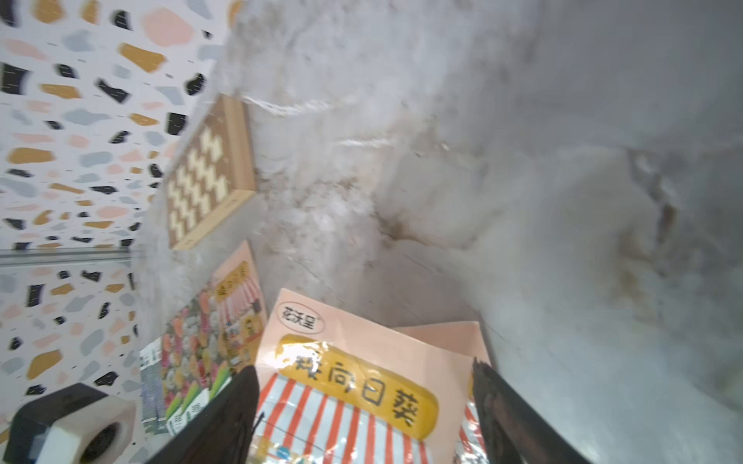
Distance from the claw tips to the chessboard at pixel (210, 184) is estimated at 33 cm.
